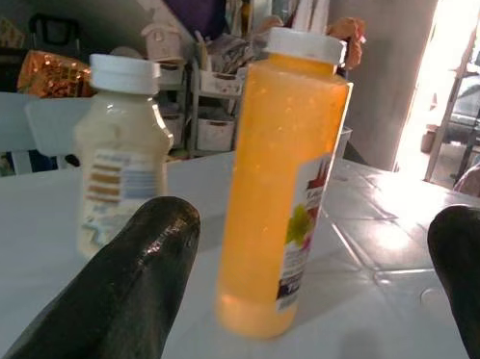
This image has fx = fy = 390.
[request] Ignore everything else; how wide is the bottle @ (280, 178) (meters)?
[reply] About 0.048 m
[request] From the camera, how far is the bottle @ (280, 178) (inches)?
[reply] About 7.5 in
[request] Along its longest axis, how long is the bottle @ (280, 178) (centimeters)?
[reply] About 16.6 cm
